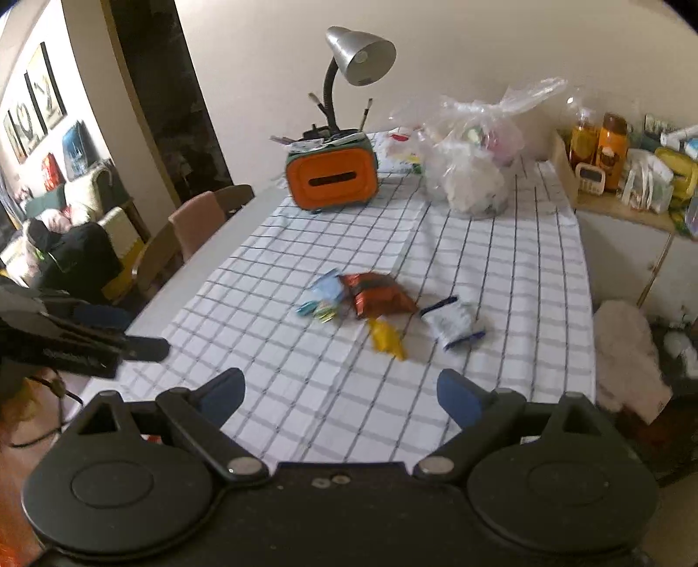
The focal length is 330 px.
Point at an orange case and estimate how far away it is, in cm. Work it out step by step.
Location: (335, 178)
Opposite edges: (289, 184), (376, 170)
Span in the image = √((376 - 289)² + (184 - 170)²) = 88 px
Physical span ≈ 18.5 cm
Depth = focal length · physical span / span in the image = 330 · 18.5 / 88 = 69.4 cm
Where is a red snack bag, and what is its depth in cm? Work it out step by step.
Location: (376, 294)
Opposite edges: (376, 273), (380, 315)
Span in the image = √((380 - 376)² + (315 - 273)²) = 42 px
Physical span ≈ 5.9 cm
Depth = focal length · physical span / span in the image = 330 · 5.9 / 42 = 46.4 cm
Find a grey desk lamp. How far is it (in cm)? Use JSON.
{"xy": [364, 58], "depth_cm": 57.1}
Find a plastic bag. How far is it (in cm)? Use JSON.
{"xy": [469, 142], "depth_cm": 53.4}
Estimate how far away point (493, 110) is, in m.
0.482
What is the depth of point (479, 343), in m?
0.408
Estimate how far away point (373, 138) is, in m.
0.890
